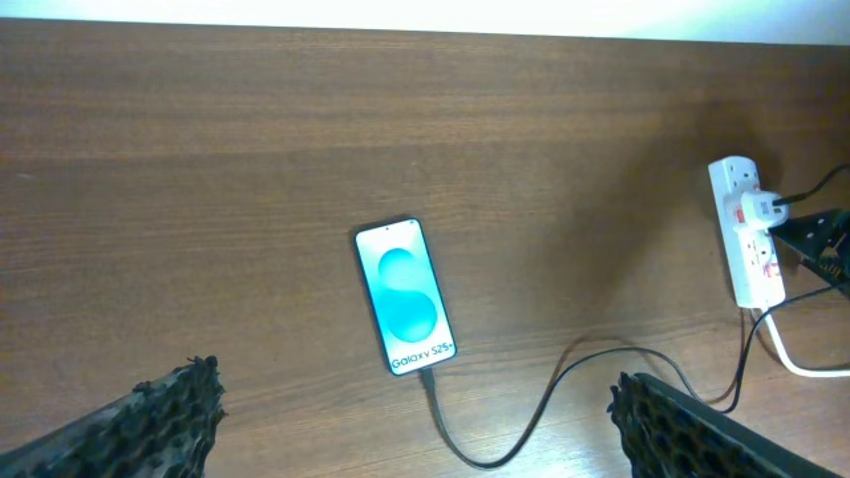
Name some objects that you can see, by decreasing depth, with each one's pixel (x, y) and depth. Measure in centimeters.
- white power strip: [757, 282]; 57.1 cm
- smartphone: [409, 311]; 46.3 cm

